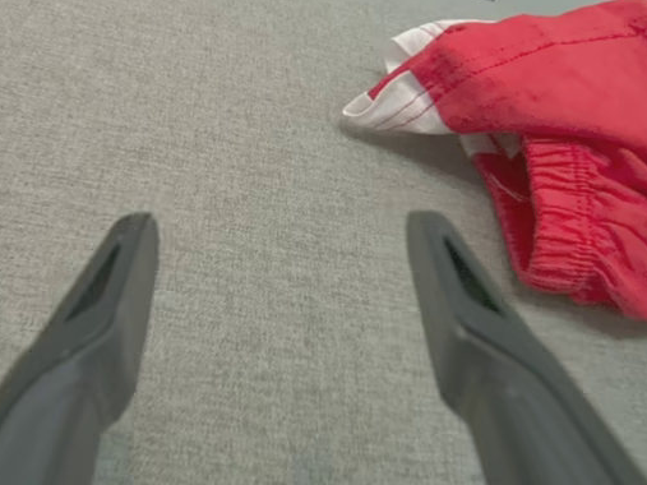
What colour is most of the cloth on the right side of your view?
Most of it is red.

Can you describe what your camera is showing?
A crumpled red and white piece of fabric, apparently a garment, lies on a grey woven-textured surface, with two dark gripper fingers in the foreground.

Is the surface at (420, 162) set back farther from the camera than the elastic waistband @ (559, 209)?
Yes.

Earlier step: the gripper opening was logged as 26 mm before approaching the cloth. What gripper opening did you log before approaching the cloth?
The logged gripper opening was 26 mm.

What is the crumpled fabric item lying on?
It is lying on a flat surface with a woven texture.

